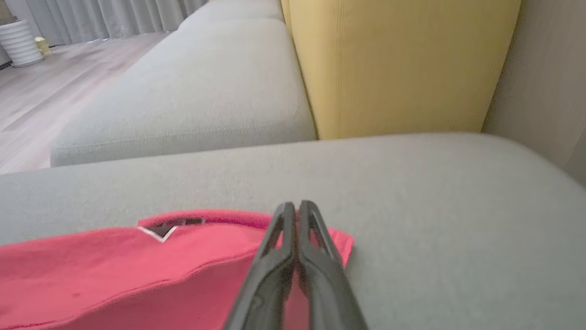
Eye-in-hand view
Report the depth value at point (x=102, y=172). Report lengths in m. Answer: Roughly 0.415 metres.
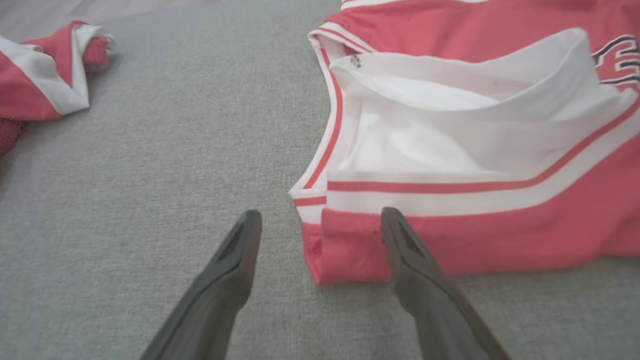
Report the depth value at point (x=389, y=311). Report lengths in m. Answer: Roughly 0.118 metres.
